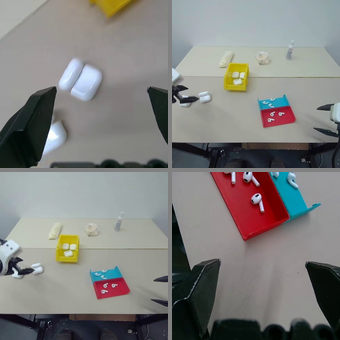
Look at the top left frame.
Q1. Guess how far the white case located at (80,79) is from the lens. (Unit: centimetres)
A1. 19.0 centimetres

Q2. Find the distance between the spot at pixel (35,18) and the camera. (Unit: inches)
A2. 9.9 inches

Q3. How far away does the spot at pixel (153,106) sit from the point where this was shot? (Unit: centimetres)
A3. 9.3 centimetres

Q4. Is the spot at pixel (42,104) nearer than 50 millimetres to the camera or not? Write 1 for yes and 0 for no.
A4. 0

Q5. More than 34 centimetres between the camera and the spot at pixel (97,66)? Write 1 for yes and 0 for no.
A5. 0

